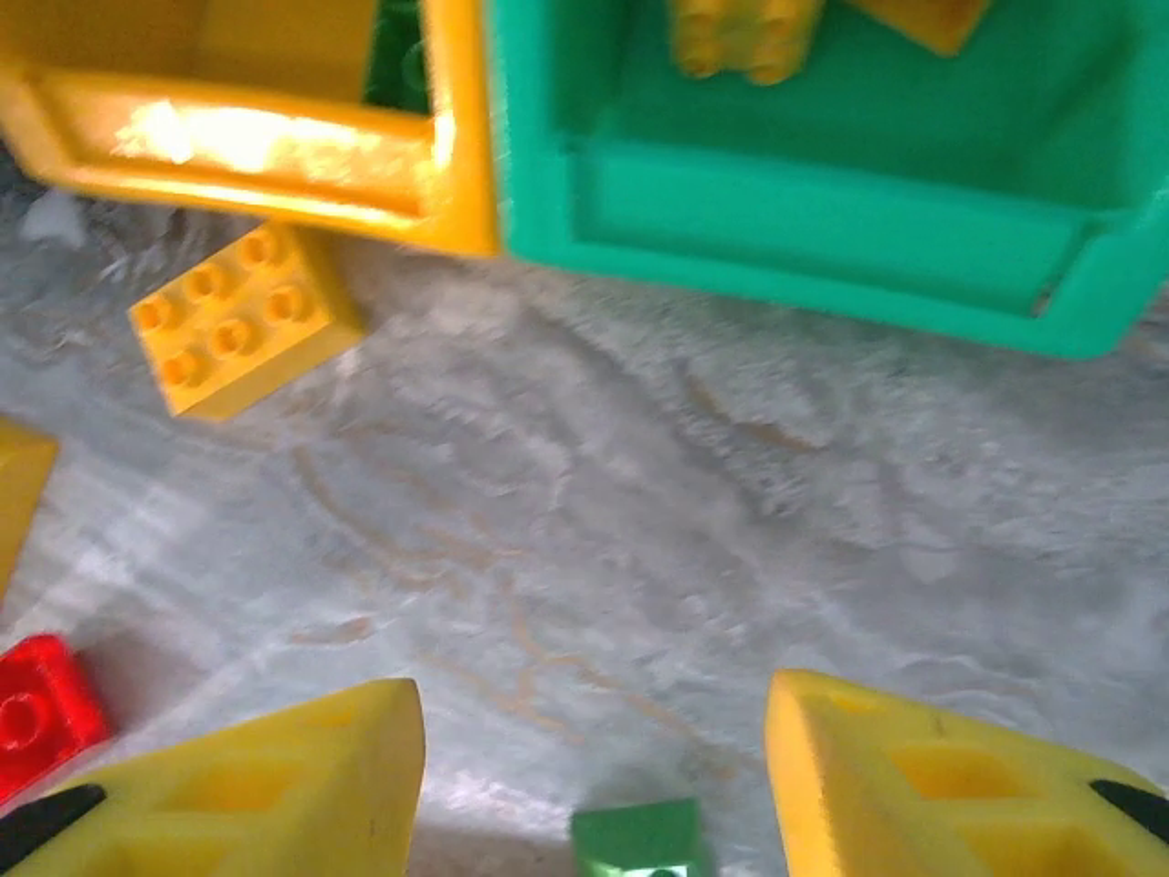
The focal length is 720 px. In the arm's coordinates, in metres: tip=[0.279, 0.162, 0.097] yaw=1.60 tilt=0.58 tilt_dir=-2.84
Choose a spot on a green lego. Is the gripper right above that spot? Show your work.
Green lego: at (638, 843)
Where the gripper would land: (652, 620)
Gap right in the image ≈ -0.003 m
Gap up in the image ≈ -0.048 m
Image right, in the arm's axes = (cos(yaw), sin(yaw)) = (cos(1.60), sin(1.60)) = (-0.029, 1.000)
Image up, in the arm's axes = (-sin(yaw), cos(yaw)) = (-1.000, -0.029)
Move = gap right × image right + gap up × image up = -0.003 × (-0.029, 1.000) + (-0.048) × (-1.000, -0.029) = (0.048, -0.002) m
New position = tip + move = (0.279, 0.162) + (0.048, -0.002) = (0.327, 0.160) m
Distance to move = √(0.048² + (-0.002)²) = 0.048 m
Lined up (within 0.02 m)? 0.048 ≥ 0.02, so no
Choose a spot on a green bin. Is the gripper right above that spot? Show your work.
Green bin: at (822, 183)
Where the gripper would land: (652, 620)
Gap right in the image ≈ 0.037 m
Gap up in the image ≈ 0.084 m
Image right, in the arm's axes = (cos(yaw), sin(yaw)) = (cos(1.60), sin(1.60)) = (-0.029, 1.000)
Image up, in the arm's axes = (-sin(yaw), cos(yaw)) = (-1.000, -0.029)
Move = gap right × image right + gap up × image up = 0.037 × (-0.029, 1.000) + 0.084 × (-1.000, -0.029) = (-0.085, 0.035) m
New position = tip + move = (0.279, 0.162) + (-0.085, 0.035) = (0.194, 0.197) m
Distance to move = √((-0.085)² + 0.035²) = 0.092 m
Lined up (within 0.02 m)? 0.092 ≥ 0.02, so no
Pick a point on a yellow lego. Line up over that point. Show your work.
Yellow lego: at (240, 320)
Where the gripper would land: (652, 620)
Gap right in the image ≈ -0.096 m
Gap up in the image ≈ 0.075 m
Image right, in the arm's axes = (cos(yaw), sin(yaw)) = (cos(1.60), sin(1.60)) = (-0.029, 1.000)
Image up, in the arm's axes = (-sin(yaw), cos(yaw)) = (-1.000, -0.029)
Move = gap right × image right + gap up × image up = -0.096 × (-0.029, 1.000) + 0.075 × (-1.000, -0.029) = (-0.072, -0.098) m
New position = tip + move = (0.279, 0.162) + (-0.072, -0.098) = (0.207, 0.064) m
Distance to move = √((-0.072)² + (-0.098)²) = 0.122 m
Lined up to begin with (within 0.02 m)? 0.122 ≥ 0.02, so no
